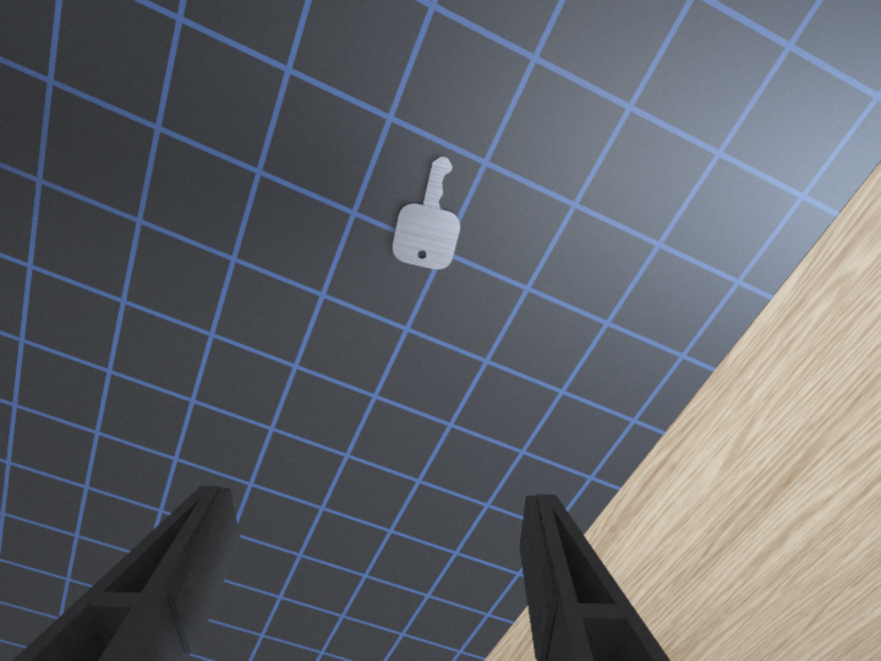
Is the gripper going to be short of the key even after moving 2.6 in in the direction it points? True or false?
True
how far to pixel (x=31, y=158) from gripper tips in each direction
Left: 6.2 in, then up: 1.4 in, then forward: 6.2 in
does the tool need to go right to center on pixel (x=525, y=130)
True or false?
True
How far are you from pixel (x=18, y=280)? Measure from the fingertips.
9.4 in
